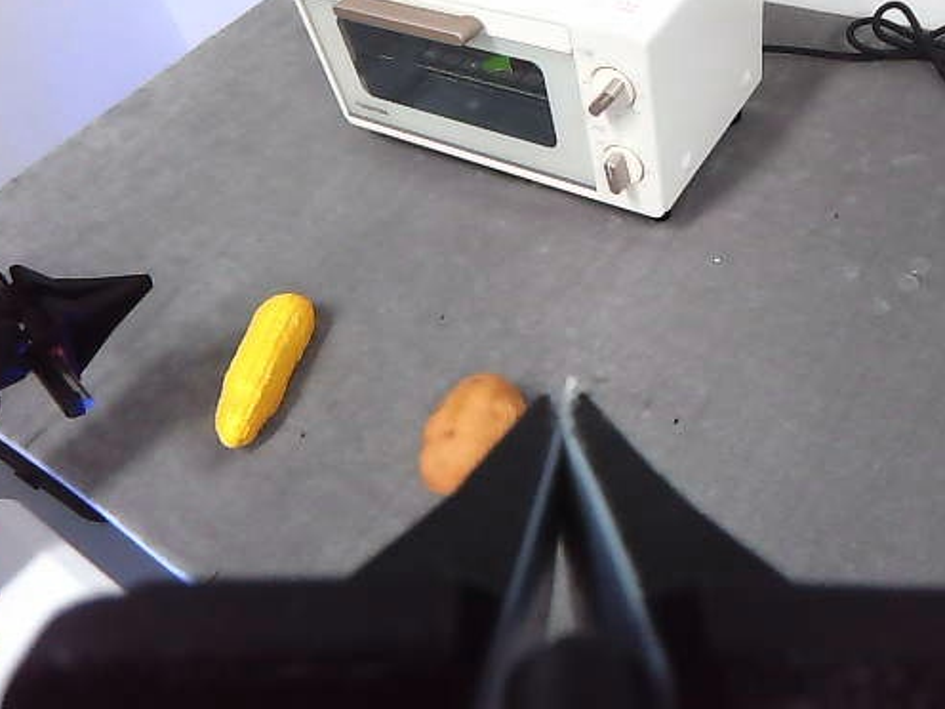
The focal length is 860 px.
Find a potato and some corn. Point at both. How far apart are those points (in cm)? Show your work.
Potato: at (481, 408), depth ~ 57.5 cm
Corn: at (269, 351), depth ~ 66.0 cm
Difference in the image plane ~ 17.3 cm
Depth difference = 66.0 - 57.5 = 8.5 cm
Straight-line distance = sqrt(difference in the image plane**2 + depth difference**2) = sqrt(17.3**2 + 8.5**2) = 19.3 cm
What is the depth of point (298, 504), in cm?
60.9
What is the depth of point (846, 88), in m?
0.828
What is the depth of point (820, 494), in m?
0.557
